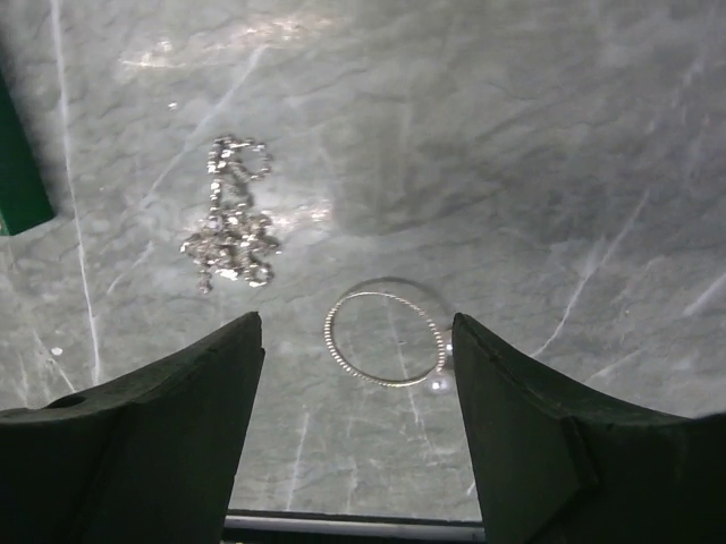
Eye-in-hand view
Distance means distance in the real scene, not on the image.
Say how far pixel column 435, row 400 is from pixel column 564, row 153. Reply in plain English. About 0.131 m, straight-line.
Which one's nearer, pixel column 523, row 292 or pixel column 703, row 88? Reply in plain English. Going with pixel column 703, row 88.
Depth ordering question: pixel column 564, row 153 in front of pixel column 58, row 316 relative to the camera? yes
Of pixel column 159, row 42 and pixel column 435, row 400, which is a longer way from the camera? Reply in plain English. Pixel column 435, row 400 is further away.
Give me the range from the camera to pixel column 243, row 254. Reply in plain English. Close to 0.203 m.
